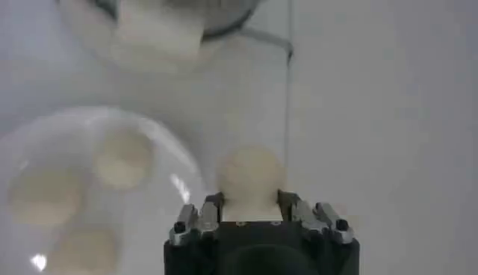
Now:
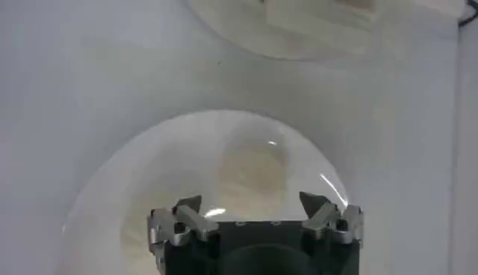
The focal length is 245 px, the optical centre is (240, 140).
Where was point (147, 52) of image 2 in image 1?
[35, 58]
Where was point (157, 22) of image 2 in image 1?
[45, 36]
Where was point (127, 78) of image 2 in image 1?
[15, 77]
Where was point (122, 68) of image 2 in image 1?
[11, 69]
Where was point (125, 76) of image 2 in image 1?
[13, 75]
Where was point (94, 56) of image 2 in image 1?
out of view
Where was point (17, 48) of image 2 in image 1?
out of view
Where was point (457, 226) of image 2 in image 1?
[287, 188]
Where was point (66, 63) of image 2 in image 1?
out of view
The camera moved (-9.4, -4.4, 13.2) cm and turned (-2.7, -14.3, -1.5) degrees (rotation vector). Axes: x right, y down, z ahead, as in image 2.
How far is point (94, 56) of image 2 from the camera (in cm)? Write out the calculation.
Same point in image 1: out of view, so can't triangulate
Depth ≈ 25.1 cm
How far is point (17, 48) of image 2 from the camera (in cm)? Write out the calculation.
Same point in image 1: out of view, so can't triangulate
Depth ≈ 23.4 cm
